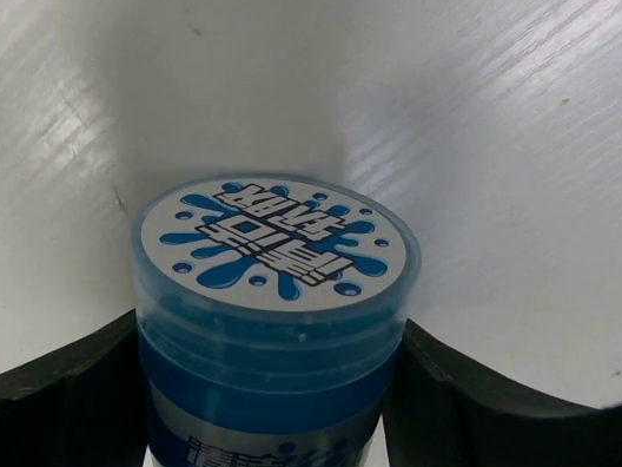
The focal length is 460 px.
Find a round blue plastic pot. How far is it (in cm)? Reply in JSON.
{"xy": [277, 363], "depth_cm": 8.5}
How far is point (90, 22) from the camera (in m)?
0.106
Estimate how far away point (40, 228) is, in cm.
13.1
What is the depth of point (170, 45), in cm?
11.1
